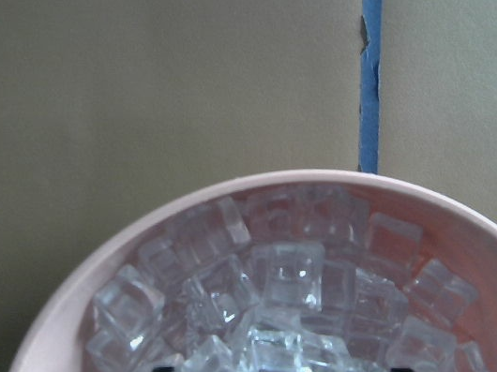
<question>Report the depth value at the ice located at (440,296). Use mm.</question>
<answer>184</answer>
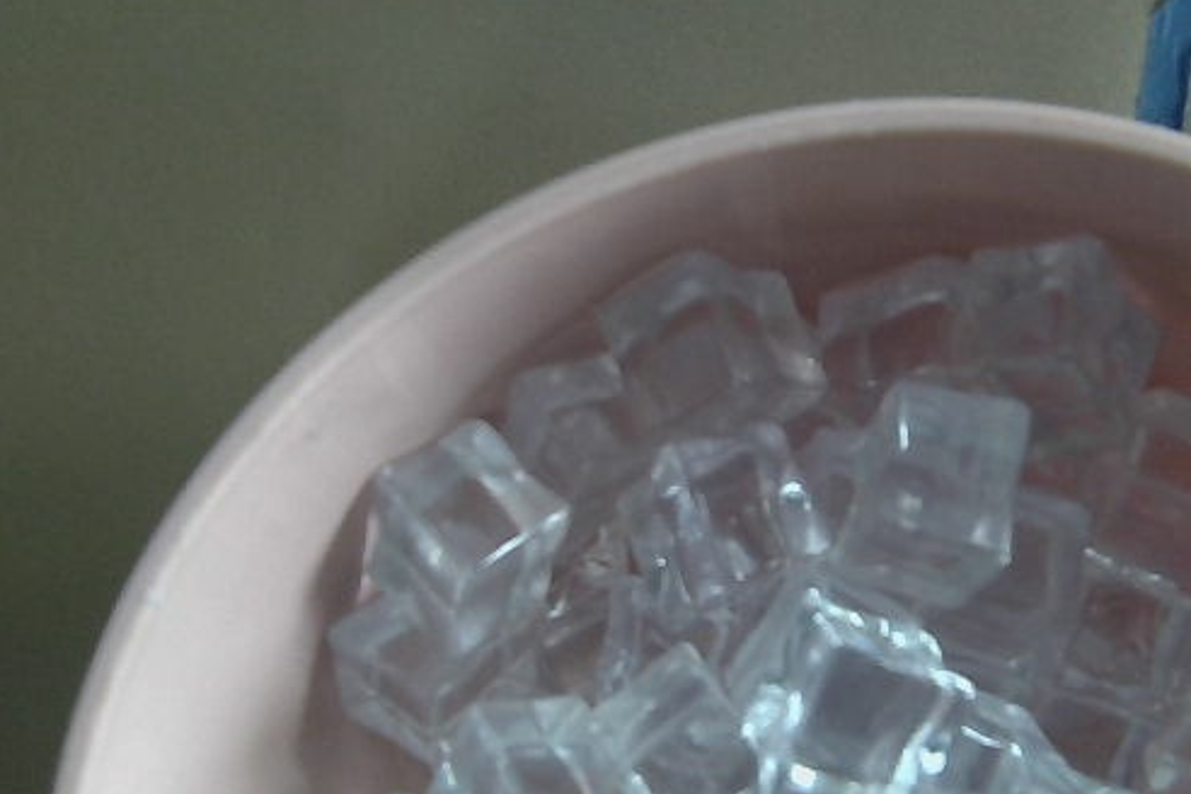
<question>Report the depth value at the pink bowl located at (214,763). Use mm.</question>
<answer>149</answer>
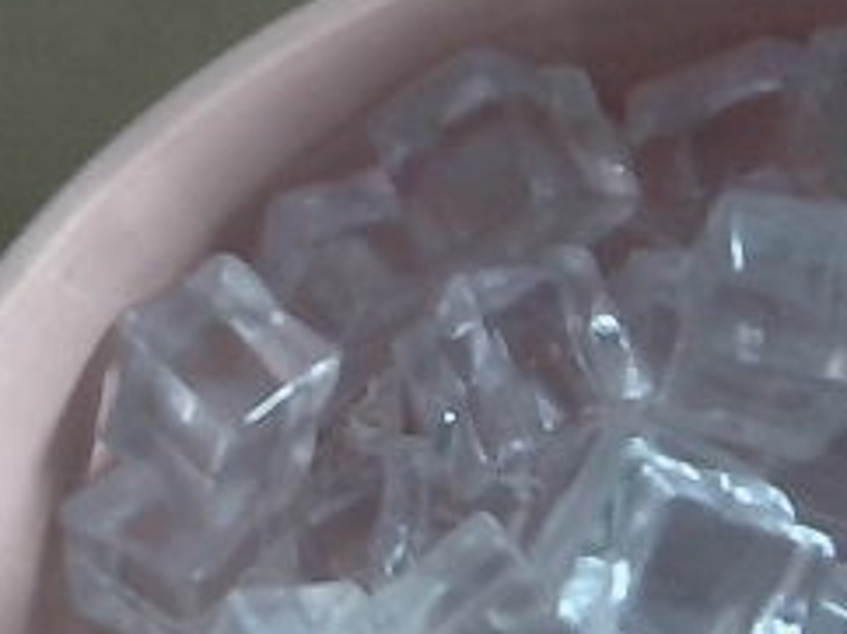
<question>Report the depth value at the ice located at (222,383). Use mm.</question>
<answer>196</answer>
